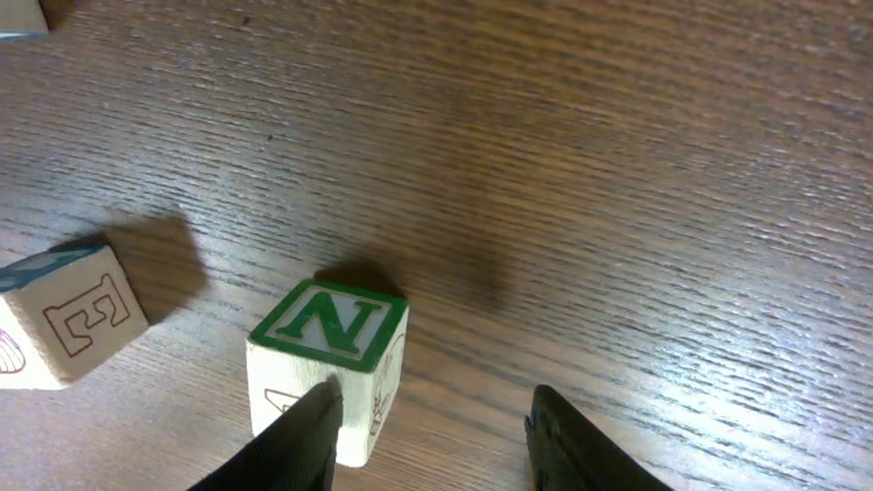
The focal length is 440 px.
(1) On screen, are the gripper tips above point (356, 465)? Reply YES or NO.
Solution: YES
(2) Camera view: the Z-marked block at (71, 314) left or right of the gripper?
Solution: Left!
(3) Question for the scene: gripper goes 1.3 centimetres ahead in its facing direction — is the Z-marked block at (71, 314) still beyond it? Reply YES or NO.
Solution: YES
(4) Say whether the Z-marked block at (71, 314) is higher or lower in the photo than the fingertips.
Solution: Higher
